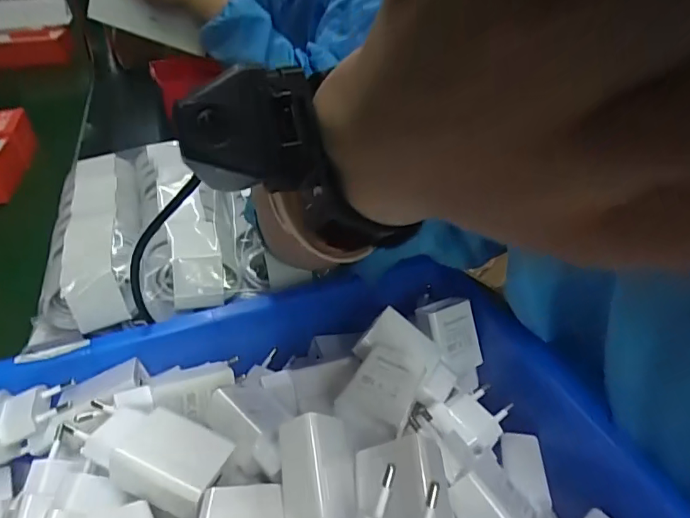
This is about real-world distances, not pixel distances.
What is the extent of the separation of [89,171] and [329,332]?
0.919 feet

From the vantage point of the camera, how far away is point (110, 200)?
0.42 metres

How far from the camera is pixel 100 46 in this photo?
3.063 ft

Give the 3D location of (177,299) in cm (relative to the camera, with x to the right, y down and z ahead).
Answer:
(-12.1, 2.9, 35.3)

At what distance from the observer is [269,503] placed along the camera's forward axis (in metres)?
0.21

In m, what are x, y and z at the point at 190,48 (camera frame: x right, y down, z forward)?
(-0.233, -0.317, 0.739)

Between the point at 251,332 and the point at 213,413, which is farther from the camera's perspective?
the point at 251,332

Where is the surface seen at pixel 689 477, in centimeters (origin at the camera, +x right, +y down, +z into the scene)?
(16.8, 10.7, 23.9)

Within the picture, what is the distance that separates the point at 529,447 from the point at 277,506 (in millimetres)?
166

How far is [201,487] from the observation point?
21.6cm

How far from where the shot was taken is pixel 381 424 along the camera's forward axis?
254mm

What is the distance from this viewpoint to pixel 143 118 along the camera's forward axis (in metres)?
0.83

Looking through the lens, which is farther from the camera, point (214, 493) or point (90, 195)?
point (90, 195)

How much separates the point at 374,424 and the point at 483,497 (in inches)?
2.40

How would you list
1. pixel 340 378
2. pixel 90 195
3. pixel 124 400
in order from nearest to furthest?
pixel 124 400
pixel 340 378
pixel 90 195

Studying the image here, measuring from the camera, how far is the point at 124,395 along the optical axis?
0.26 metres

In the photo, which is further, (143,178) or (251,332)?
(143,178)

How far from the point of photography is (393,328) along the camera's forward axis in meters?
0.31

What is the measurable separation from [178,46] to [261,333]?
0.58 meters

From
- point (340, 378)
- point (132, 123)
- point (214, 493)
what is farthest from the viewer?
point (132, 123)

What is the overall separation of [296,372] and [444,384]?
0.09 metres

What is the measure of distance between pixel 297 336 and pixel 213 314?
0.07m

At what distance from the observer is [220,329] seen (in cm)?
32.4
